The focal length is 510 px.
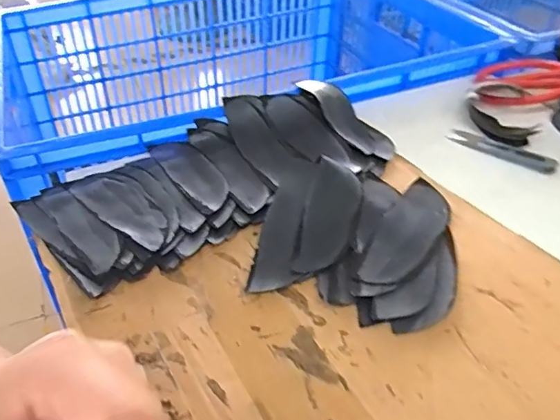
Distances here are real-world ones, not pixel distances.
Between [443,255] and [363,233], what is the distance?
2.50 inches

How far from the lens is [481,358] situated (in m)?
0.370

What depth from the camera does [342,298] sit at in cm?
40.1

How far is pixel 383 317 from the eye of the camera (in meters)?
0.389

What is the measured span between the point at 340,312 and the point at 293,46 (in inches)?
32.53

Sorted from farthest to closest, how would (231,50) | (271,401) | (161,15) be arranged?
1. (231,50)
2. (161,15)
3. (271,401)

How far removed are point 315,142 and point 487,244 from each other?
0.568 ft

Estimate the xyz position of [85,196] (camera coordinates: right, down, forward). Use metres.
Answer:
(-0.188, -0.013, 0.475)

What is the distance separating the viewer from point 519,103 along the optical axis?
60.8cm

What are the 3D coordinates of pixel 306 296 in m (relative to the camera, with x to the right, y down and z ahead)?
(0.018, 0.066, 0.403)

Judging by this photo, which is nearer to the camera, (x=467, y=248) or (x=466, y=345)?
(x=466, y=345)

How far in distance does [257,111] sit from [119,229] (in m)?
0.213

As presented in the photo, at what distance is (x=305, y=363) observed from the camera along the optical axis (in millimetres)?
364

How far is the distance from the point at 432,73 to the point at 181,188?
1.233 ft

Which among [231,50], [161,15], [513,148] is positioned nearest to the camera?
[513,148]

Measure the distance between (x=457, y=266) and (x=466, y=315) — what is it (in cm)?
4.8

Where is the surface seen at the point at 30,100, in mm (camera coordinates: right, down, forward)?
(-477, -209, 912)

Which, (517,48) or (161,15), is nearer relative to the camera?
(517,48)

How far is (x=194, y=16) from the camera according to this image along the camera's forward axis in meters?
0.971

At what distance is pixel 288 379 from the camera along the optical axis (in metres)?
0.354

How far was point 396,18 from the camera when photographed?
36.43 inches

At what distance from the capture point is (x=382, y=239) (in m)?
0.445

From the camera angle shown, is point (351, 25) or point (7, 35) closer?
point (7, 35)
